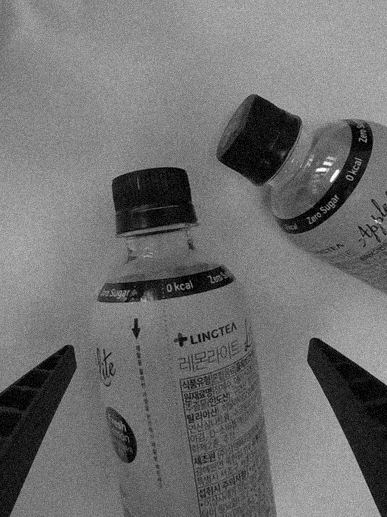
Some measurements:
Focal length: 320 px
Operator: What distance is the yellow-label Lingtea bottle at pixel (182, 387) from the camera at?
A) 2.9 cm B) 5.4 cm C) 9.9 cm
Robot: C) 9.9 cm
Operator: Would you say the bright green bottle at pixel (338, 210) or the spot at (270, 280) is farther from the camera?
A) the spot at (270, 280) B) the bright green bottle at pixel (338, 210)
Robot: A) the spot at (270, 280)
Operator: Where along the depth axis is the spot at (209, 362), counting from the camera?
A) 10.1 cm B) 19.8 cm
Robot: A) 10.1 cm
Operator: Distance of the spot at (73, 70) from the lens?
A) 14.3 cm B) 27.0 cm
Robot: A) 14.3 cm
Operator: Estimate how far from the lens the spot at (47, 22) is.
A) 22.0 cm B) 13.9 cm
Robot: B) 13.9 cm
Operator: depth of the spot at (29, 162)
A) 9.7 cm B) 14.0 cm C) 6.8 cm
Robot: B) 14.0 cm
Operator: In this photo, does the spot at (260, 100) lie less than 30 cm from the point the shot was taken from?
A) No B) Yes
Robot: B) Yes
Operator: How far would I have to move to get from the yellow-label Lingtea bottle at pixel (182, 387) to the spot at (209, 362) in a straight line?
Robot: 1.2 cm
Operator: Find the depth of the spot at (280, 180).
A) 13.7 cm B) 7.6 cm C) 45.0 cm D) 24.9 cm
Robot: A) 13.7 cm
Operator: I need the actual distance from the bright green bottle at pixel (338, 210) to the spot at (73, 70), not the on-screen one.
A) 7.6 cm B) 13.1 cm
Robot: B) 13.1 cm
